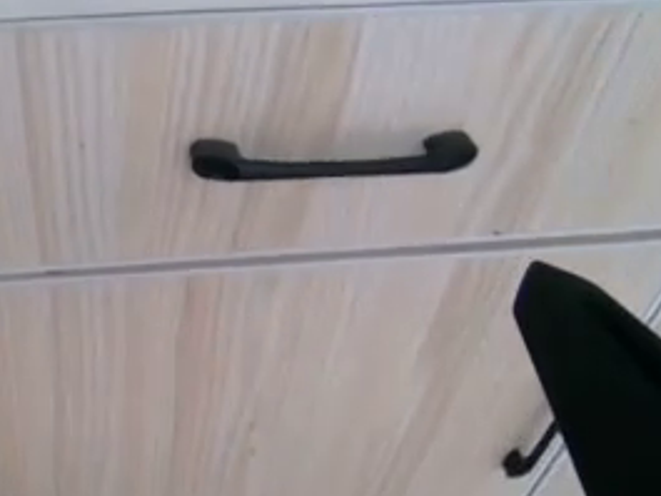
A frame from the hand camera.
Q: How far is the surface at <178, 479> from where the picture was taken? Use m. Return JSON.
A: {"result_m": 0.539}
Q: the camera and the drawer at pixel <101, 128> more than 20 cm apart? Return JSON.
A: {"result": true}
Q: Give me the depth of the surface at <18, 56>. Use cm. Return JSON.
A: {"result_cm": 29.6}
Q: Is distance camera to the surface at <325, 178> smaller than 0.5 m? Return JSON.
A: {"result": true}
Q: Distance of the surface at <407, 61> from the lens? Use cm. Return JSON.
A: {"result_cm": 35.9}
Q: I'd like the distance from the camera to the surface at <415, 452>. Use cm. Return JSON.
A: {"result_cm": 60.2}
